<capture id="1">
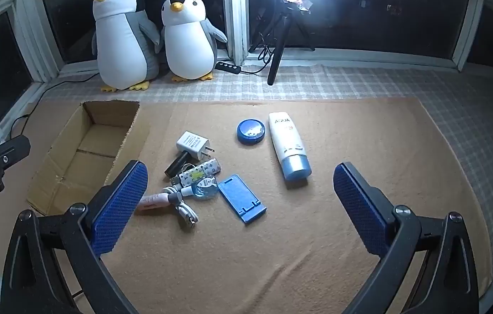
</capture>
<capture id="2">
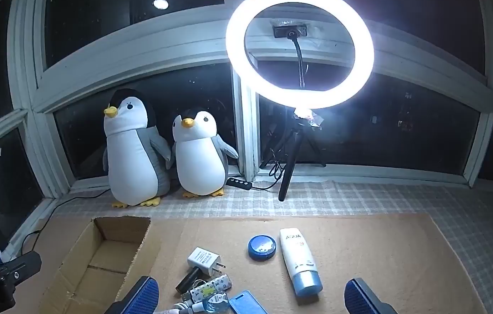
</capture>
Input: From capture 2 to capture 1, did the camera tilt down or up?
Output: down
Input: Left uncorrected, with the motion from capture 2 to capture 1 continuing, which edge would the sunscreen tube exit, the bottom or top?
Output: top
